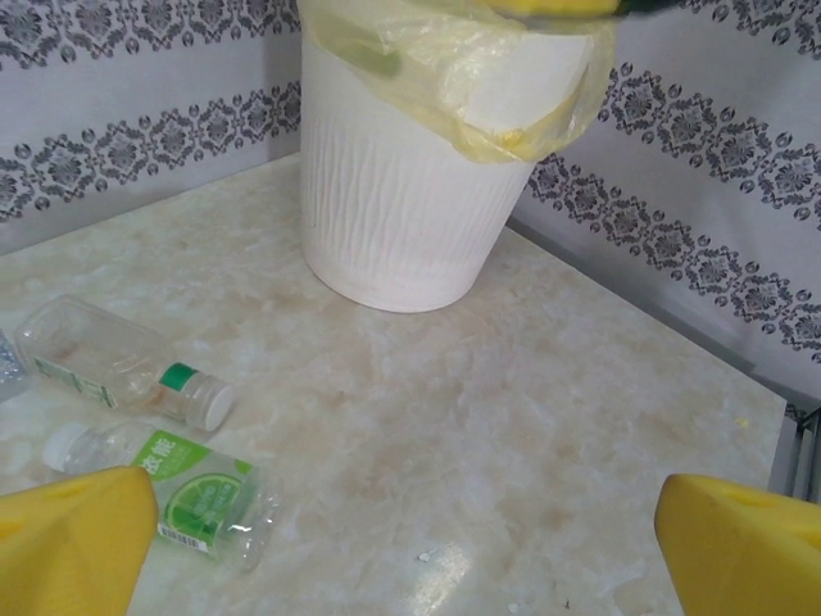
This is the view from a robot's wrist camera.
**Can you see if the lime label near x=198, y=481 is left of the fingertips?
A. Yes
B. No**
A

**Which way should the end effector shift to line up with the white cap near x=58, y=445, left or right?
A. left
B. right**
A

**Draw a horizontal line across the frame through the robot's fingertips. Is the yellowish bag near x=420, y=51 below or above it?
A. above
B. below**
A

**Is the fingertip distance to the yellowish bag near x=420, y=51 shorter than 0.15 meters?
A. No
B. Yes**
A

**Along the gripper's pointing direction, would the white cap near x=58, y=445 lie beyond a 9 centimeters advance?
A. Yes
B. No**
A

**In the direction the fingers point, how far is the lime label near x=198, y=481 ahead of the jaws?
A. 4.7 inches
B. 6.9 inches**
B

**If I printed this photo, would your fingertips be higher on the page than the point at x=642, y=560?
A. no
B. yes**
B

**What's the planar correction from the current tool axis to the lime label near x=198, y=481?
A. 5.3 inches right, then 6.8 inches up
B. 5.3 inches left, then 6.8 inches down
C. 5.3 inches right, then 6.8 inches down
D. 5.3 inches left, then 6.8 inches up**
B

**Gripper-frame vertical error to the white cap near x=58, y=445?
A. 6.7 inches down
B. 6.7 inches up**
A

